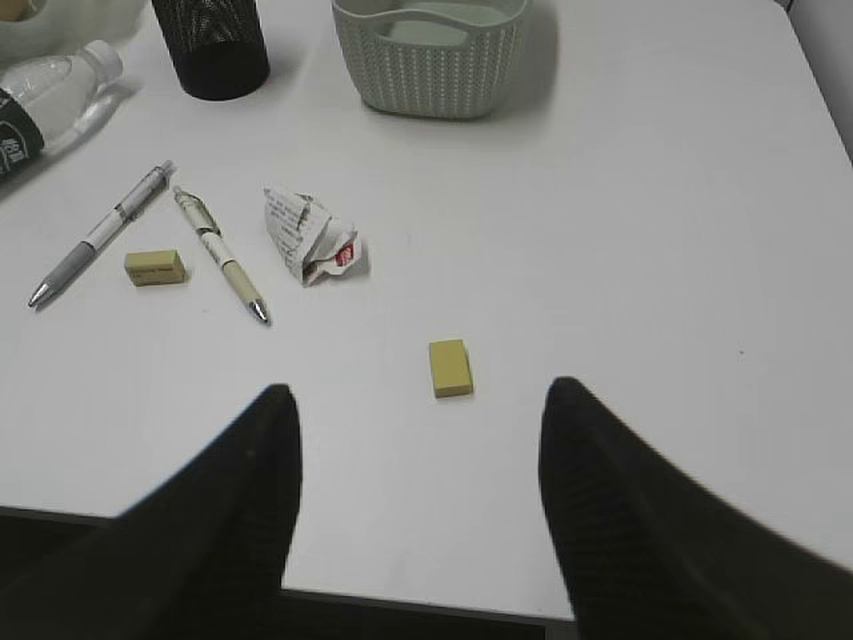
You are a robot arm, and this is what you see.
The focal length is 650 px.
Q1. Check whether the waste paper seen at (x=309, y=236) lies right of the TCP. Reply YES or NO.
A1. NO.

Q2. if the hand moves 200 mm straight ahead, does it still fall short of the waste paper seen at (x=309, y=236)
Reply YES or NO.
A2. YES.

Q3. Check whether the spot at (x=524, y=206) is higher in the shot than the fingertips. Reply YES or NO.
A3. YES.

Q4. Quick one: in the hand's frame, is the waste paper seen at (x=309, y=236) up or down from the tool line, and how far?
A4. 67 mm down.

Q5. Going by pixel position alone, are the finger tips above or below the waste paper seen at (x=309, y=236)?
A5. Below.

